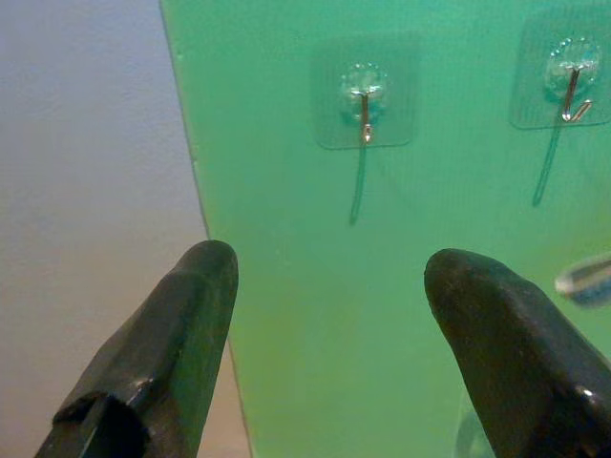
- pixel (545,31) distance from viewpoint: 0.19 m
- pixel (115,48) distance from viewpoint: 0.21 m
- pixel (493,90) distance from viewpoint: 0.20 m
- pixel (592,127) distance from viewpoint: 0.20 m
- pixel (97,148) distance from viewpoint: 0.24 m
- pixel (353,381) distance from viewpoint: 0.30 m
